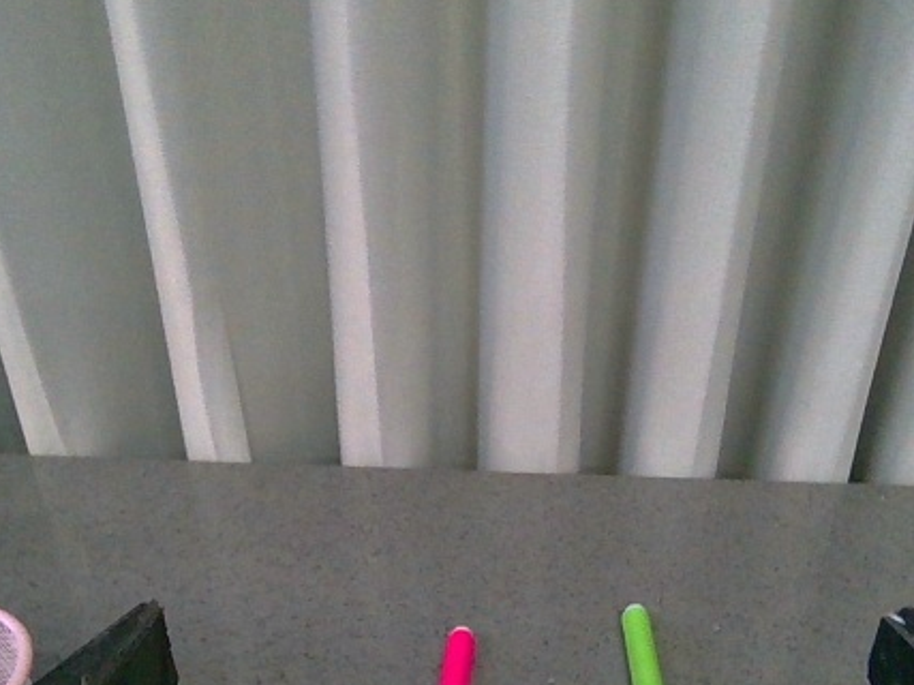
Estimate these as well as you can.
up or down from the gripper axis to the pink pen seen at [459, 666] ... Down.
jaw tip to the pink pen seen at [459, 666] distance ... 36.6 cm.
